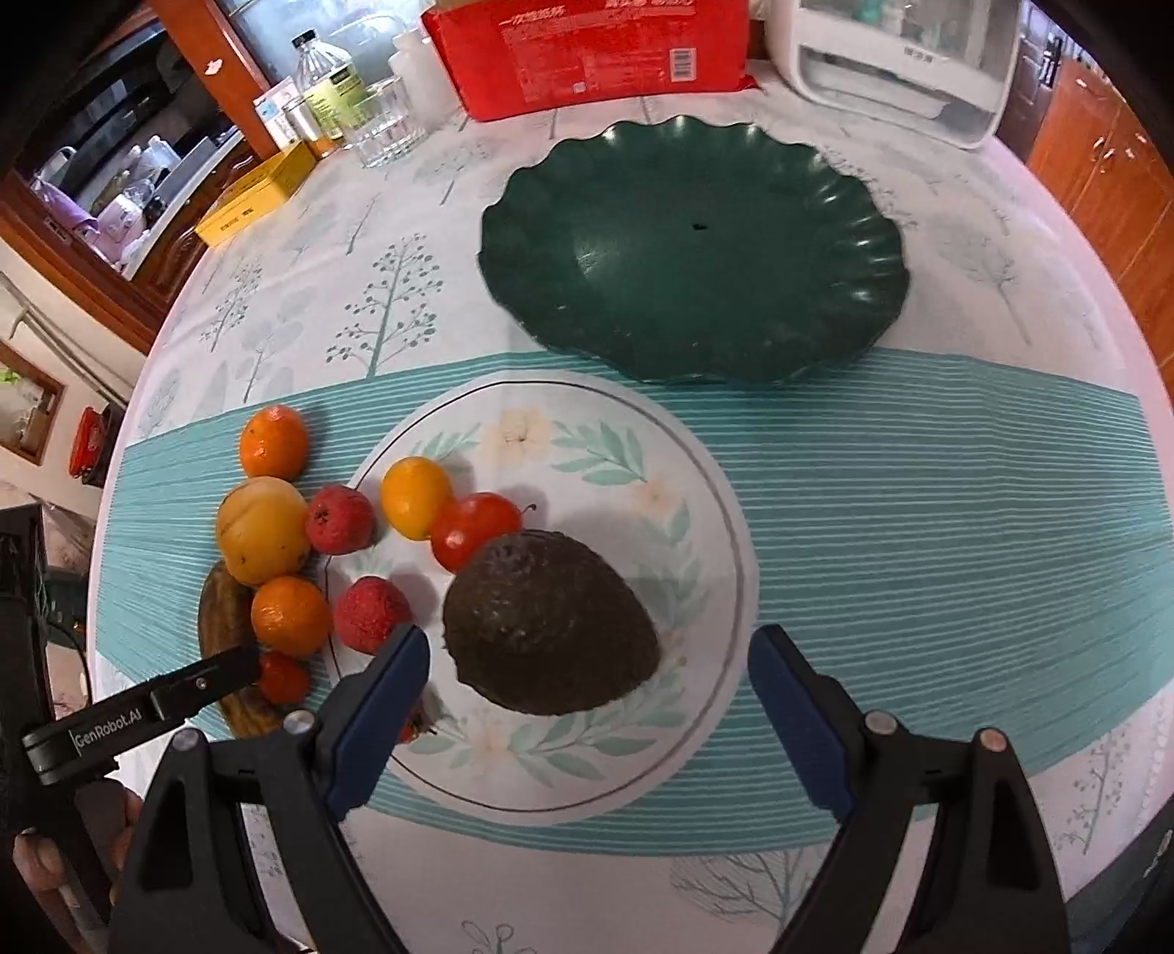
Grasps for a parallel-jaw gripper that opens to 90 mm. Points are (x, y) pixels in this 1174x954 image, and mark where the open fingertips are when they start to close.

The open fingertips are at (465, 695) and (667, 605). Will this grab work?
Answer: Yes

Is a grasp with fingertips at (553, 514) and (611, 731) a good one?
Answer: Yes

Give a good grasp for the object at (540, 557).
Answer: [[547, 742], [567, 516]]

